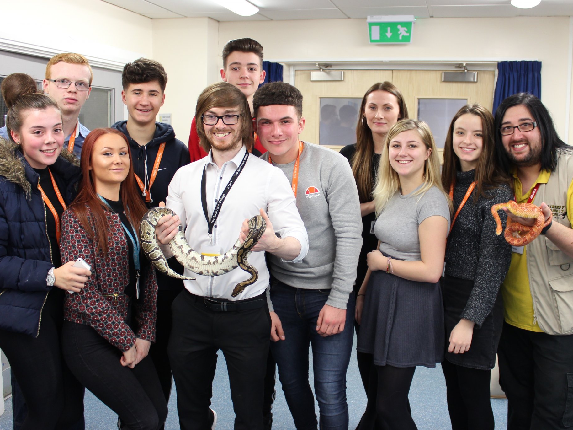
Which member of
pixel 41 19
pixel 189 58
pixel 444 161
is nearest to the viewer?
pixel 444 161

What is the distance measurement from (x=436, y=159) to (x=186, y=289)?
149 cm

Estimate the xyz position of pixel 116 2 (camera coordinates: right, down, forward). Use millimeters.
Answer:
(-1870, -2339, 5304)

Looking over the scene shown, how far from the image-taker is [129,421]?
236 cm

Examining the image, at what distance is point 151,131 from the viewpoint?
2.97 m

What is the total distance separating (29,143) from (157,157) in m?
0.74

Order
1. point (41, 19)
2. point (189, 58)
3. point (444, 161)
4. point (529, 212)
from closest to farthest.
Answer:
point (529, 212), point (444, 161), point (41, 19), point (189, 58)

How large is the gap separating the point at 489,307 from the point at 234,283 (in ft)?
4.13

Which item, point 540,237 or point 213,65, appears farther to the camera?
point 213,65

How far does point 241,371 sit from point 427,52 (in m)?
4.93

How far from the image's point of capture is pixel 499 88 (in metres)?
5.76

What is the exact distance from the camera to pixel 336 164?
258cm

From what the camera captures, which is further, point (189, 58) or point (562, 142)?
point (189, 58)

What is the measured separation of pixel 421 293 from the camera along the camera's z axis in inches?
98.3

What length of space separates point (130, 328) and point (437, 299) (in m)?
1.62

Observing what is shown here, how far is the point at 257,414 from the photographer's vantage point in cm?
242

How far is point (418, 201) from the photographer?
2.49 meters

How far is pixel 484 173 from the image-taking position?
2492 mm

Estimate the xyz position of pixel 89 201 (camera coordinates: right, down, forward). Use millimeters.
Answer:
(-967, -67, 2367)

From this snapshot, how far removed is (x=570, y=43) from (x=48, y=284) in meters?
5.94

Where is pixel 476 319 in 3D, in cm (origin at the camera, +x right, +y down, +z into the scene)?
(93, 51, 236)

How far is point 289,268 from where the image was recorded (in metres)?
2.60
